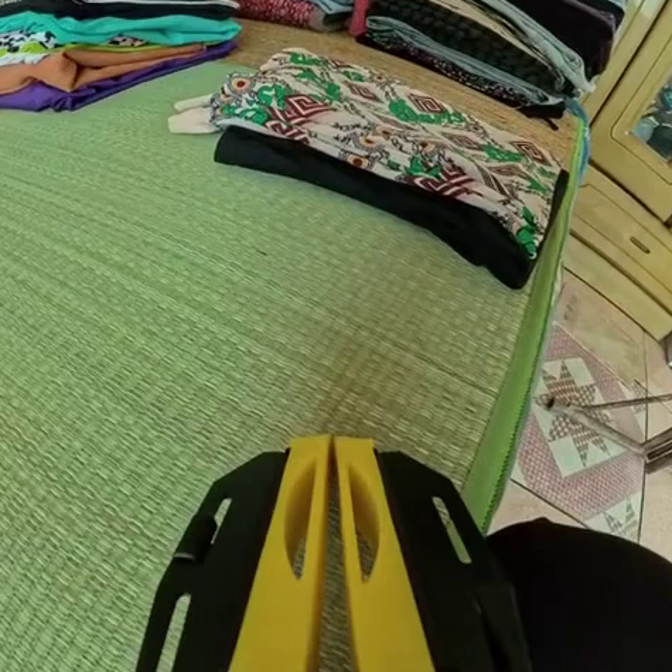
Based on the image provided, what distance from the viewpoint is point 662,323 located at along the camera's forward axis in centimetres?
134.3

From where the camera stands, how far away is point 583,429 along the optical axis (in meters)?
0.979

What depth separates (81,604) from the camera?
0.113 metres

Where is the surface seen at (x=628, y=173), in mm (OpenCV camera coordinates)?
(992, -643, 1150)

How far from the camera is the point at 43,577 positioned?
116mm

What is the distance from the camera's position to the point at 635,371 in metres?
1.222

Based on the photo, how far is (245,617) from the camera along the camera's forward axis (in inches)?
2.32

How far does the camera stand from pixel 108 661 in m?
0.102

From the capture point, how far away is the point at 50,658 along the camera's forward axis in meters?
0.096

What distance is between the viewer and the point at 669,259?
1.207 metres
